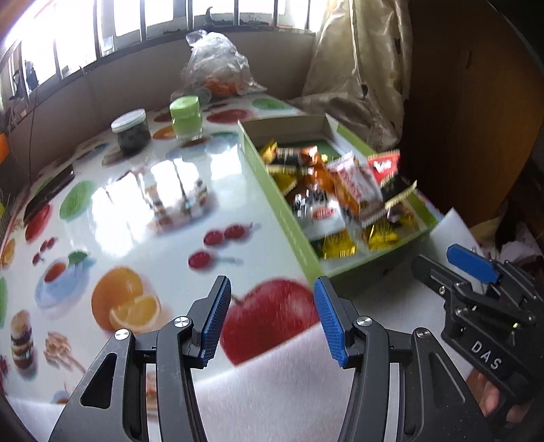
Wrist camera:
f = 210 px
How much distance separates the camera from the spot at (222, 397)? A rough figure will do. Say it as you would aloud.
Answer: one hundred three millimetres
For my depth test, please say which of the spot at (224, 60) and the spot at (95, 249) is the farther object.
Answer: the spot at (224, 60)
Work out how far the spot at (206, 251) is from the camera's viewpoint. A rough figure will do. Say it as you would aloud.
Answer: one hundred eighty millimetres
So how far away from us is the spot at (118, 137) in this picture? A rough figure will do. Say it as you would aloud.
Answer: two hundred seventy-six millimetres
Distance of the spot at (115, 123) from the lens? A rough figure will do. Say it as you would aloud.
Answer: two hundred sixty-one millimetres
depth of the spot at (257, 244)
A rough figure will do. Say it as you would aloud.
Answer: one hundred eighty-seven millimetres
How far would I have to move to get from the spot at (222, 397) to the spot at (257, 244) in a straight line? A rough figure will do. Say it as you would aloud.
Answer: one hundred thirty-two millimetres
